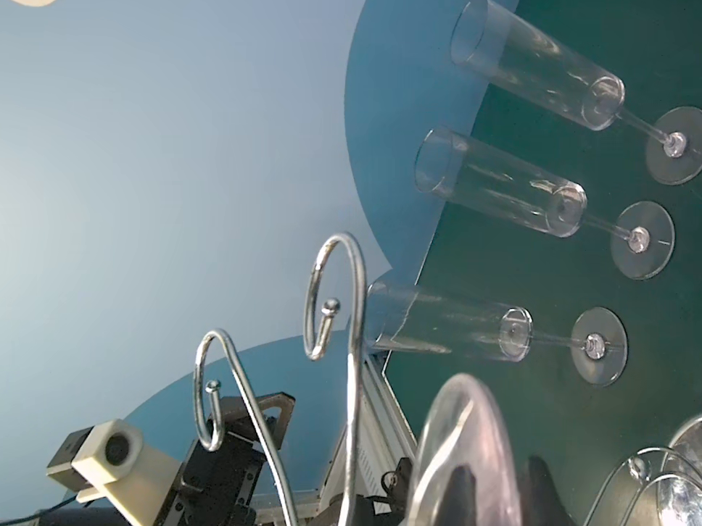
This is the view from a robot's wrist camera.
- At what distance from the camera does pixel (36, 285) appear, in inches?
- 29.8 inches
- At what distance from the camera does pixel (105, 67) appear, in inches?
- 26.0 inches
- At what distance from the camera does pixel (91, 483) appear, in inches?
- 17.2 inches
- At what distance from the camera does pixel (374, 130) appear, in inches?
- 30.1 inches
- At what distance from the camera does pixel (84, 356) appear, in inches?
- 32.0 inches
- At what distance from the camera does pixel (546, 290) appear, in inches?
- 20.7 inches
